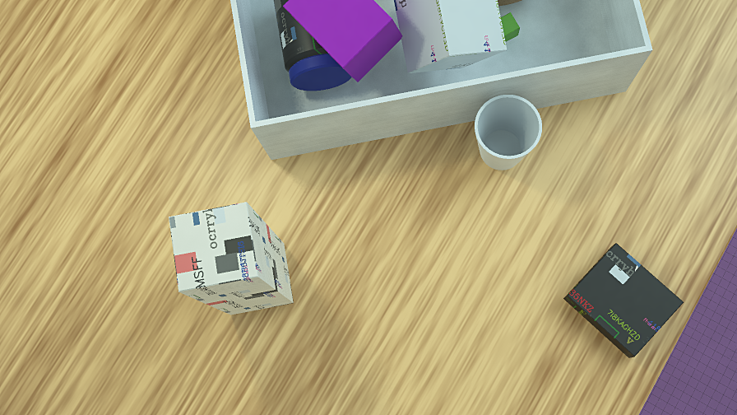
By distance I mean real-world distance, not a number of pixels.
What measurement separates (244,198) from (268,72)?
5.81 inches

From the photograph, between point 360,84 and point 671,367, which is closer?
point 360,84

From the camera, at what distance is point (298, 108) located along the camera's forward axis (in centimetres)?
100.5

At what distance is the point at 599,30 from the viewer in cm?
100.2

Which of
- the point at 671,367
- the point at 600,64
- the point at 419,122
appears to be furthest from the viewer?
the point at 671,367

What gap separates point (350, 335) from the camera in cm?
95.1

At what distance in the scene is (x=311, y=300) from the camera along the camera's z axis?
0.961 meters

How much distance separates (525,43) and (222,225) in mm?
432

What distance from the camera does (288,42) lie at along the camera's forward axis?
95.4cm

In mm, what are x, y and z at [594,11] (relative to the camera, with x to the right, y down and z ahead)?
(254, -220, 1007)

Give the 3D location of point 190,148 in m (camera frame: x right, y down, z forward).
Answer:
(-0.200, -0.066, 1.006)

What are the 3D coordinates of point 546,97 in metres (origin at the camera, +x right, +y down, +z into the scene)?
(0.191, -0.118, 0.958)

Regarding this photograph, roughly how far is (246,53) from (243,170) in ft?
0.471

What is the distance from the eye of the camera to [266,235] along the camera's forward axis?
0.851 metres

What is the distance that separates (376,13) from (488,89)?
138 mm

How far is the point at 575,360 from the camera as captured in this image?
36.66 inches

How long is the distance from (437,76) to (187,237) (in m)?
0.372

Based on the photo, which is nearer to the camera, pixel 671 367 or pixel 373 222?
pixel 373 222

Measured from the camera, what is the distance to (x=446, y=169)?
3.225ft

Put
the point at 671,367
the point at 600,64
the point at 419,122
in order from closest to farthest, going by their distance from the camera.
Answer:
the point at 600,64 < the point at 419,122 < the point at 671,367

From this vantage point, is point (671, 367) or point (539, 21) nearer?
point (539, 21)

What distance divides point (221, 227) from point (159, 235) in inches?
9.58

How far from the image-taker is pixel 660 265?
94.6cm
